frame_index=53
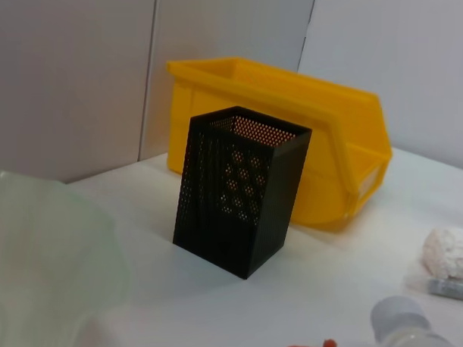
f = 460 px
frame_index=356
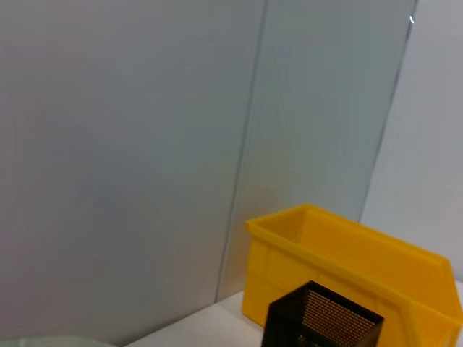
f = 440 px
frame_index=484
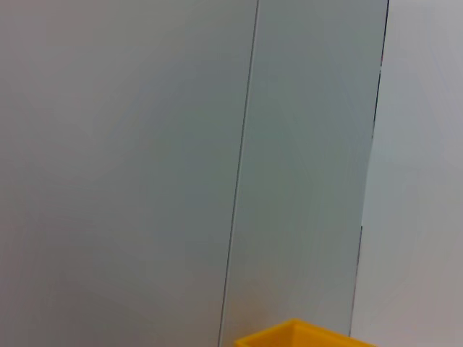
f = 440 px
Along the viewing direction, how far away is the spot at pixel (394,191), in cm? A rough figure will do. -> 83
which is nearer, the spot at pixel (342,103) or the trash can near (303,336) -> trash can near (303,336)
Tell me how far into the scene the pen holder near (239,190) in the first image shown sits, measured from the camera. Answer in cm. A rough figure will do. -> 33
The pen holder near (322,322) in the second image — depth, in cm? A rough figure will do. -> 41
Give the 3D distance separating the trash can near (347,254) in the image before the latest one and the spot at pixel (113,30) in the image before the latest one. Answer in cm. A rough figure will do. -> 39
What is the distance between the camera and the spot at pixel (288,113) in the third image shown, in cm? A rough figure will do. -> 61
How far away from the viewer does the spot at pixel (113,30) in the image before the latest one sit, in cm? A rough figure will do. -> 33
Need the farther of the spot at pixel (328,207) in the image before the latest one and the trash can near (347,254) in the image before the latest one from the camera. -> spot at pixel (328,207) in the image before the latest one
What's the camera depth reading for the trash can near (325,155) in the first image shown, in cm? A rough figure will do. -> 41
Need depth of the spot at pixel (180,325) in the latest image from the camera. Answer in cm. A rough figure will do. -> 48
